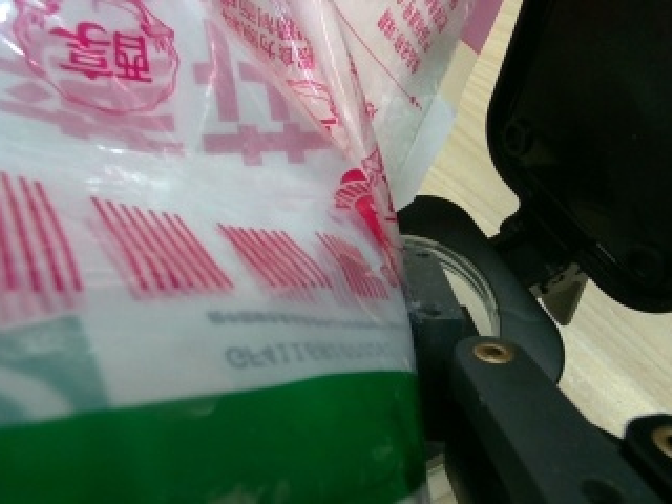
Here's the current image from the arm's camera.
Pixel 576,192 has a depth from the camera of 4 in.
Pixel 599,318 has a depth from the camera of 8 in.
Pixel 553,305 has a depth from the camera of 7 in.
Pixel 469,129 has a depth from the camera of 11 in.
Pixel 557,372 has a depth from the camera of 4 in.
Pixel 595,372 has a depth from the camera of 7 in.
